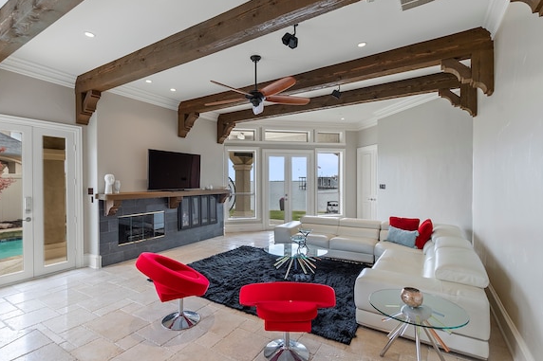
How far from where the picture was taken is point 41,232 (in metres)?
3.86

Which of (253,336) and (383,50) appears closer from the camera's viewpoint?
(253,336)

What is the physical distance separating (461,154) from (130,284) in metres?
5.59

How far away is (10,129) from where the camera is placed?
3.54 m

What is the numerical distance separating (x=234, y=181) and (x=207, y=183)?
1162 mm

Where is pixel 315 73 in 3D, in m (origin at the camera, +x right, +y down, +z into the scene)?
(0.63, -1.56, 4.11)

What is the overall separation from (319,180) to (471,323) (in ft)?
20.0

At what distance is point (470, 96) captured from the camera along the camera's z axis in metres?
3.87

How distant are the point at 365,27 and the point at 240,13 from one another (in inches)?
52.4

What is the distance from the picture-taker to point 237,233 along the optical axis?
286 inches

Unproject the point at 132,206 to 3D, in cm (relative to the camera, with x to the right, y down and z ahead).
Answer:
(-244, 45, 479)

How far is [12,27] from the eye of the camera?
2404 mm

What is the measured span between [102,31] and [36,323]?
9.94 feet

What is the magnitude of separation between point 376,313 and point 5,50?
15.0 feet

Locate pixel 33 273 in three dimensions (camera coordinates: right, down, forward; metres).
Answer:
(-3.36, 1.31, 3.78)

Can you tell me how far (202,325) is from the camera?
2648 millimetres

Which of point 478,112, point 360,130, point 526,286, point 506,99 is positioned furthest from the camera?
point 360,130

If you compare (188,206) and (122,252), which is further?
(188,206)

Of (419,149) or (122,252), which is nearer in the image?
(122,252)

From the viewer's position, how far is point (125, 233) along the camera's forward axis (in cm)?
473

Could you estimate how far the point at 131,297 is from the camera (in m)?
3.26

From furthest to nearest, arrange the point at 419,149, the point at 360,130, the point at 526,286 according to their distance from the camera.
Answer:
the point at 360,130, the point at 419,149, the point at 526,286

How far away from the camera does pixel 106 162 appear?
447 cm
